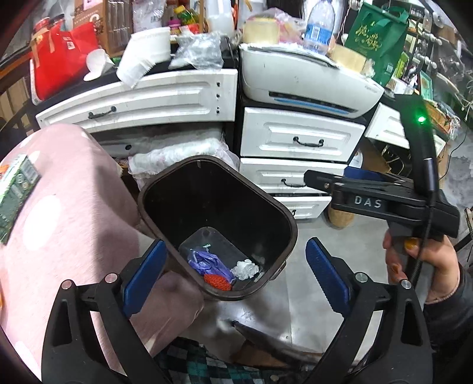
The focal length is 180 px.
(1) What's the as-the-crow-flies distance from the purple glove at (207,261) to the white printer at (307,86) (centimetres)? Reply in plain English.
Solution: The white printer lies at a distance from the purple glove of about 54.4 cm.
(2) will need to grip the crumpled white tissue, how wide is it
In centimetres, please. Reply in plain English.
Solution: The breadth of the crumpled white tissue is about 6.6 cm.
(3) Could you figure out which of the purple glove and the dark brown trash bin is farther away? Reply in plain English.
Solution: Of the purple glove and the dark brown trash bin, the more remote from the camera is the purple glove.
